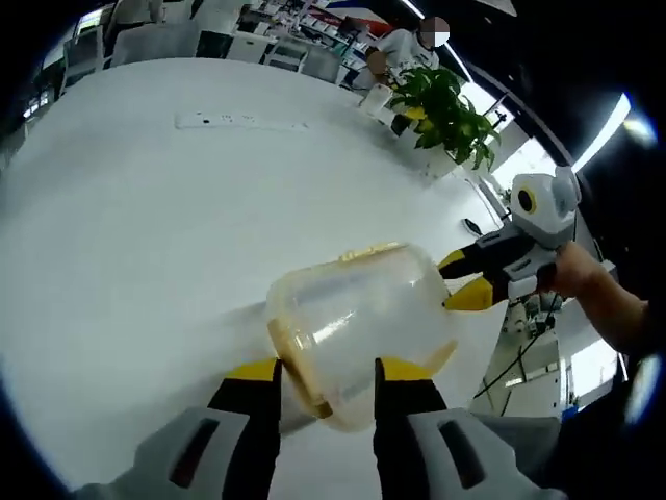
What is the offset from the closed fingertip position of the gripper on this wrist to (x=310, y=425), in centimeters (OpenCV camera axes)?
(-1.4, 9.0, 2.2)

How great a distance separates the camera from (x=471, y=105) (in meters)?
0.410

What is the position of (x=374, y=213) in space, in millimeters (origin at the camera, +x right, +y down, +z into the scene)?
(70, -71, 345)

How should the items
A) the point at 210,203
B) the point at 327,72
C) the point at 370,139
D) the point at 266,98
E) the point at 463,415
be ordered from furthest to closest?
the point at 327,72 > the point at 370,139 > the point at 266,98 > the point at 210,203 > the point at 463,415

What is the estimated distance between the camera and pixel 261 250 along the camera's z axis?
0.695ft

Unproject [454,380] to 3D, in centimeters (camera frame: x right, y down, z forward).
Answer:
(18.1, 17.9, 24.8)

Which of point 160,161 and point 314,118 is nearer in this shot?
point 160,161

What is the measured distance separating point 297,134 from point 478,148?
506 millimetres

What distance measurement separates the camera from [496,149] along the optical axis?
3.607 meters

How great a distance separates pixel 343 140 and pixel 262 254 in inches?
14.74

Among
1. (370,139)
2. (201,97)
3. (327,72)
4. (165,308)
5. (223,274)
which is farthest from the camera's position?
(327,72)

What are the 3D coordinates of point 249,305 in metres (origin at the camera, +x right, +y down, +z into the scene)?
(-0.070, 0.041, 0.179)

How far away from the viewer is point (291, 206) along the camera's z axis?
264 millimetres

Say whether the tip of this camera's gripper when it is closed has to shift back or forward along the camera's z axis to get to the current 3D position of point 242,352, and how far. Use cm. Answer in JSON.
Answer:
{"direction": "forward", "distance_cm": 3.1}

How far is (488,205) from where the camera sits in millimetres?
1176

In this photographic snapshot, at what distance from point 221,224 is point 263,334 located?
0.117 m

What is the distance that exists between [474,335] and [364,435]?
28.7 centimetres

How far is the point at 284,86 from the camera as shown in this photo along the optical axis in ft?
1.697

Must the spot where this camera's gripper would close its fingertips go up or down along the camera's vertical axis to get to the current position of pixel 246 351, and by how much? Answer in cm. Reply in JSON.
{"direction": "down", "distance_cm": 2.5}

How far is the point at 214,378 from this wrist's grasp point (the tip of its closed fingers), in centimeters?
9.5

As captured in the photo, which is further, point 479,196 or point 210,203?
point 479,196

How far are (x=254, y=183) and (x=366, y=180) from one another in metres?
0.221

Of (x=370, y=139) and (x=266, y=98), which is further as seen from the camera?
(x=370, y=139)

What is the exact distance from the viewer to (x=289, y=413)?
14.5cm

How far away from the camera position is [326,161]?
1.181ft

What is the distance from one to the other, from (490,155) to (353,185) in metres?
0.512

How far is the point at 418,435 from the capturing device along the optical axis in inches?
1.71
